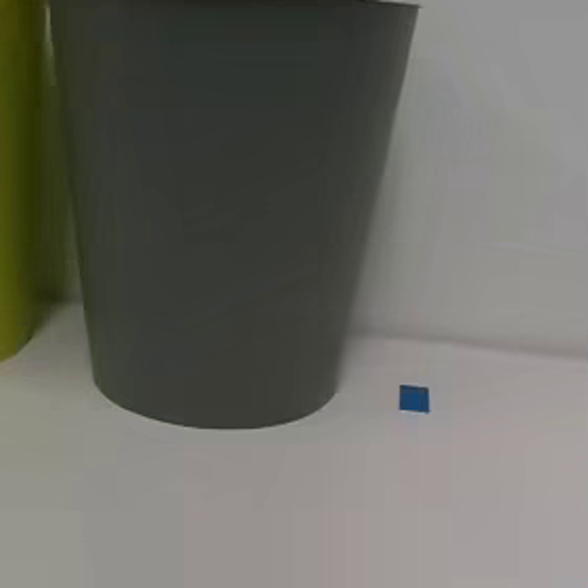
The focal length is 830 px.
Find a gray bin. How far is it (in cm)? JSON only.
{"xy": [222, 189], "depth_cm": 39.8}
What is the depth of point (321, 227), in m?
0.426
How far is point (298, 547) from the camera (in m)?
0.375
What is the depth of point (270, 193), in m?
0.403
